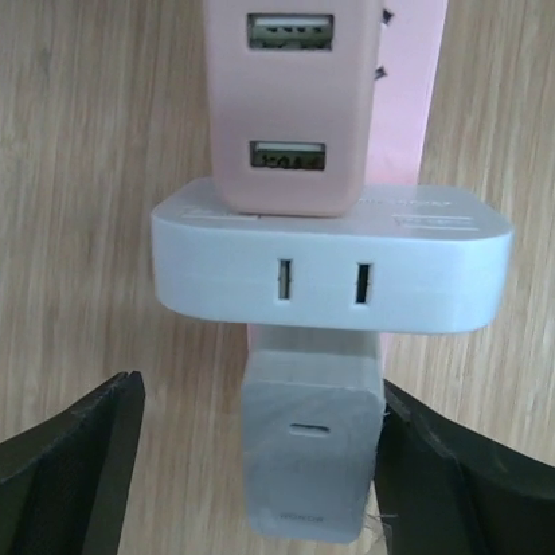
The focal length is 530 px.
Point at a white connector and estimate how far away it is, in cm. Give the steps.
Position in the image: (413, 262)
Edge pixels: (153, 246), (507, 264)
Span in pixels = sqrt((507 - 153)^2 + (264 - 246)^2) = 354 px
Actual span: about 5.8 cm
Depth = focal length * actual span / span in pixels = 530 * 5.8 / 354 = 8.7 cm
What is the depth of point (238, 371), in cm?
21.1
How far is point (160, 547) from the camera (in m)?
0.215
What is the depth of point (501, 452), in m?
0.093
